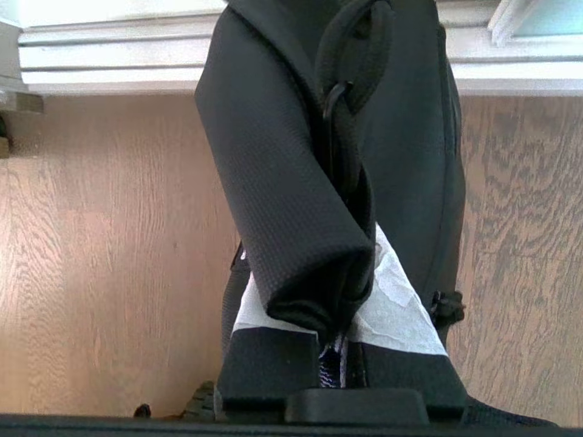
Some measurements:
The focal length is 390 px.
<question>I need to know: is point (44,301) over 40cm from the camera?</question>
<answer>Yes.</answer>
<question>How far away does point (478,280) sit from the point where this was shot?</question>
<answer>62.1cm.</answer>
<question>dist point (566,317) to point (523,88)?</question>
<answer>35.2cm.</answer>
<question>How far into the scene is point (95,379), counting from the camera?</question>
<answer>87.1cm.</answer>
<question>Estimate, in the real 3D scene, the distance from point (478,280) to point (190,181).</question>
<answer>52.0cm.</answer>
<question>Find the distance between point (127,310) and the camera.</question>
<answer>81.0cm.</answer>
<question>Now find how far point (127,310) is from point (95,379).</question>
<answer>20.9cm.</answer>
